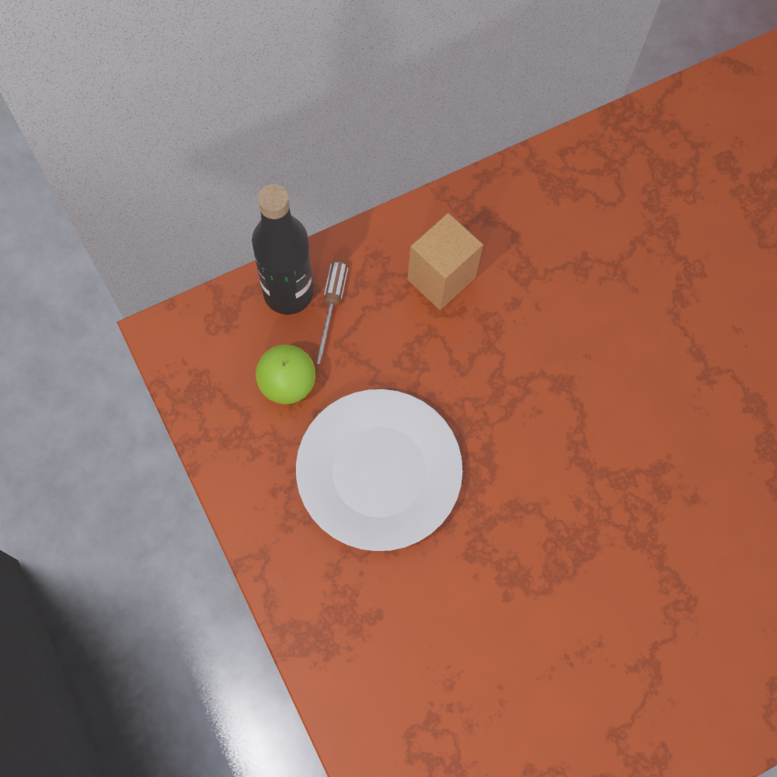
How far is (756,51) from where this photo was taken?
56.33 inches

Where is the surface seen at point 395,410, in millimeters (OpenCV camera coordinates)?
(8, 25, 1251)

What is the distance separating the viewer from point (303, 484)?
121.6 cm

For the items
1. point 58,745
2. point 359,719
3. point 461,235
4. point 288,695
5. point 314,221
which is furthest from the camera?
point 314,221

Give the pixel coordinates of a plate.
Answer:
[379,470]

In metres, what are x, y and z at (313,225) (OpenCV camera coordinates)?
(-0.144, -0.313, 2.115)

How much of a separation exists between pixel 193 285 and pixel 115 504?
1.436 feet

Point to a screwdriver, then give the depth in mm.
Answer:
[332,296], 1286 mm

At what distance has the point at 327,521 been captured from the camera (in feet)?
3.953

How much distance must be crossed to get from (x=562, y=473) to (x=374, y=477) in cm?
21.3

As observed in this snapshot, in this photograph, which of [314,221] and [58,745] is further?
[314,221]

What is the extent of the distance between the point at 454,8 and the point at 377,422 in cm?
76.6

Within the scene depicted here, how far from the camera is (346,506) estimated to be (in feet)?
4.010

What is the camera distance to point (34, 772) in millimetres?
1461

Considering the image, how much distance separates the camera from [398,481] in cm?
123.3

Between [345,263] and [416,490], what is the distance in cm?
28.6

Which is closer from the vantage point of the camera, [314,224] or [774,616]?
[774,616]

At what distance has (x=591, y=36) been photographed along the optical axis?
6.478ft

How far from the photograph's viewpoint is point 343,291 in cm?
129.8
